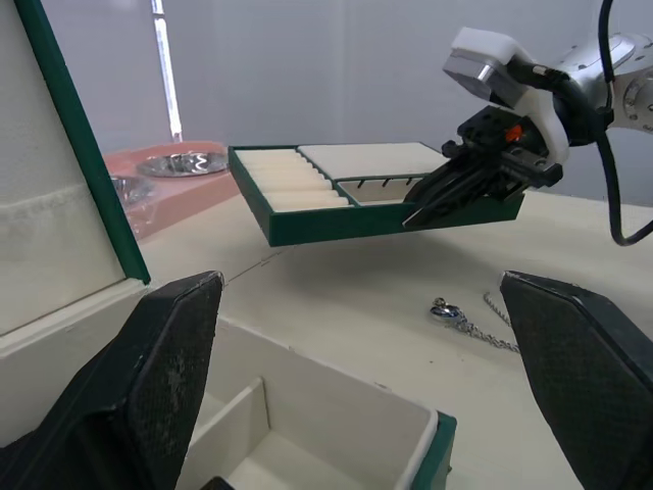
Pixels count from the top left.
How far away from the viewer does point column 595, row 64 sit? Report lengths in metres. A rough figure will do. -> ~0.27 m
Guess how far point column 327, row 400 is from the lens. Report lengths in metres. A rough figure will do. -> ~0.17 m
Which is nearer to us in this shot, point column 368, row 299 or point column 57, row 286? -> Point column 57, row 286
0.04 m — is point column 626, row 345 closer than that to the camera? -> Nope
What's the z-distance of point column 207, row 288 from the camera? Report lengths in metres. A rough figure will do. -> ~0.09 m
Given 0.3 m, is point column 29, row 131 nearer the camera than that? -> Yep
